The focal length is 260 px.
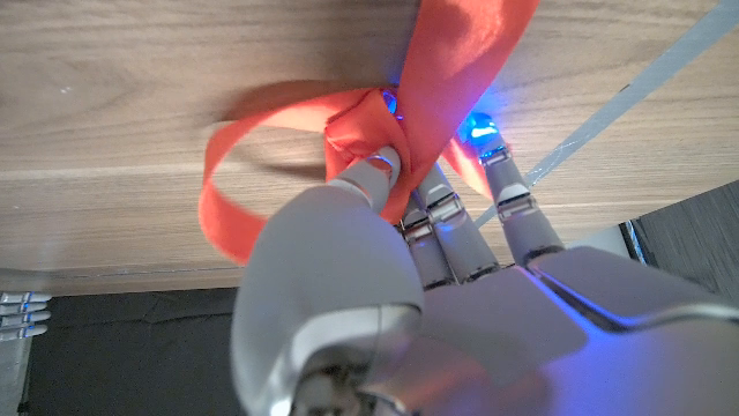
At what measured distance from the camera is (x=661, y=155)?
205 mm

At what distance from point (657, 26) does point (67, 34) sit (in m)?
0.251

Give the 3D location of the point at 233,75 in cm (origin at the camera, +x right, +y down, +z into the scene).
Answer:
(-6.7, -6.5, 12.5)

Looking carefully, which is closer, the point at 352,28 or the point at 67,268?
the point at 352,28

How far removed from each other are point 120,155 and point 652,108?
34.4cm

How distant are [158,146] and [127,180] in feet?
0.208

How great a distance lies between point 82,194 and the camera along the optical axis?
214mm

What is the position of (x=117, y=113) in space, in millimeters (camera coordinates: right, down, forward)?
(-141, -54, 142)

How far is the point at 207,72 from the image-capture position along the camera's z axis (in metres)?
0.122

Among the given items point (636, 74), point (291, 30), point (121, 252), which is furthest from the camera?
point (121, 252)

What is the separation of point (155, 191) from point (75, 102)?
0.303 ft

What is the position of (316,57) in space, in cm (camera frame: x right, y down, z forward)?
(-2.5, -7.0, 11.9)

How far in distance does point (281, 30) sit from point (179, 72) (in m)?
0.056

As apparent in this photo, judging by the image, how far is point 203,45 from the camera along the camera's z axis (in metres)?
0.111

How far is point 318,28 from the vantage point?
0.353 ft

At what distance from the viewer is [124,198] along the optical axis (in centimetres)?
22.2

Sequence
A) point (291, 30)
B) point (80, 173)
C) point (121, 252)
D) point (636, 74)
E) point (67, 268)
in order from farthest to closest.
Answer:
point (67, 268)
point (121, 252)
point (80, 173)
point (636, 74)
point (291, 30)

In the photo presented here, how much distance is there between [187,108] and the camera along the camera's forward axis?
140 mm

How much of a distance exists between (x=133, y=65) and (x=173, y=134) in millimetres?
46

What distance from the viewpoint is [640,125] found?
172mm

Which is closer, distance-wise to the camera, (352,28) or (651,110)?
(352,28)

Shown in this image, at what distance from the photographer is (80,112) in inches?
5.51
